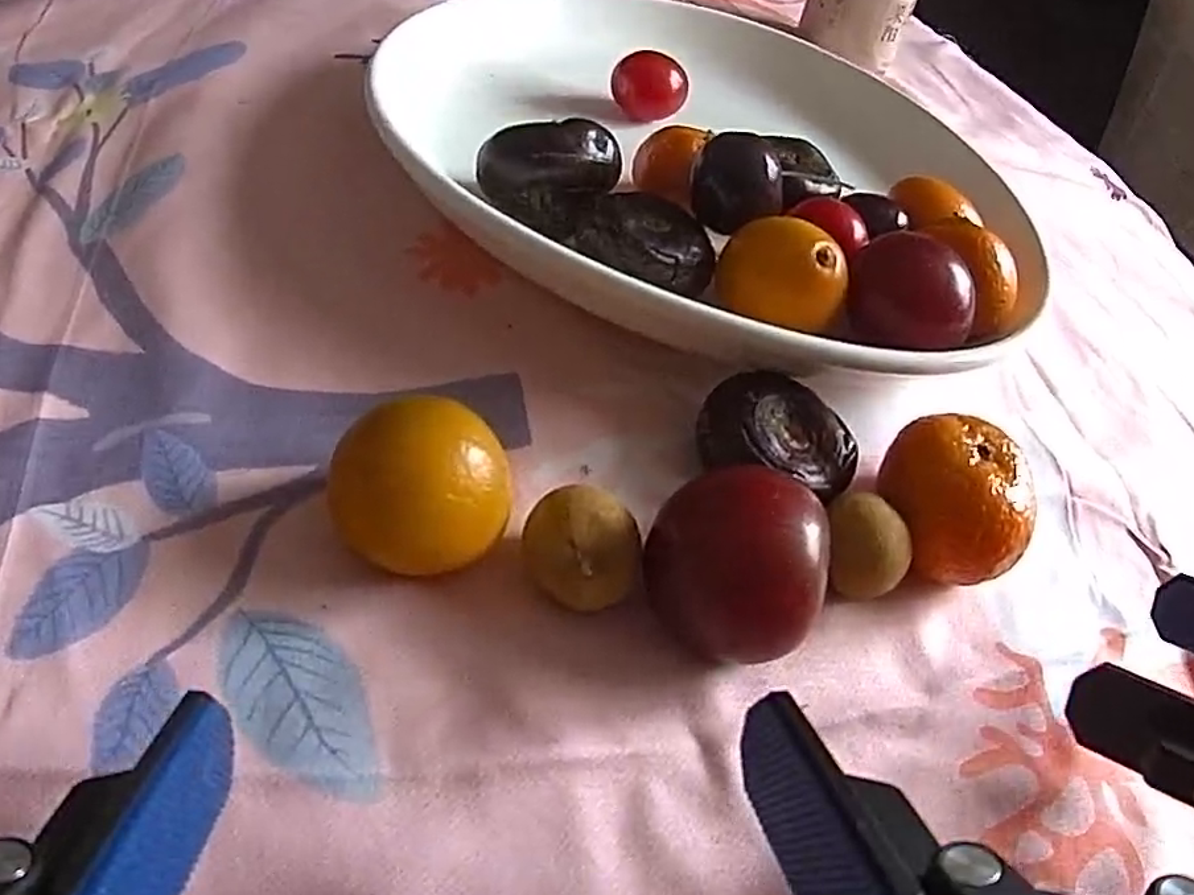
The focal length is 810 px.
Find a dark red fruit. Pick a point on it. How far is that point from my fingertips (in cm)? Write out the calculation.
Where the fingertips would meet: at (482, 696), depth ≈ 13.1 cm
Dark red fruit: at (736, 556), depth ≈ 14.7 cm
Forward = object depth - fingertip depth = 14.7 - 13.1 = 1.6 cm
Right of the fingertips ≈ 4.8 cm
Down from the fingertips ≈ -2.1 cm
Total distance = √(forward² + right² + down²) = √(1.6² + 4.8² + (-2.1)²) = 5.5 cm
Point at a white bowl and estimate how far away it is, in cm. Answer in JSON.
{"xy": [472, 67], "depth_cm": 28.9}
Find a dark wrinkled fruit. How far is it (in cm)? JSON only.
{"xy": [765, 419], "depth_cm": 18.7}
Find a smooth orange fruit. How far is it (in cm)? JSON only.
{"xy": [956, 478], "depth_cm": 16.8}
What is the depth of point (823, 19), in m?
0.402
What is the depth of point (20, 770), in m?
0.131
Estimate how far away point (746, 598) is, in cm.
14.7
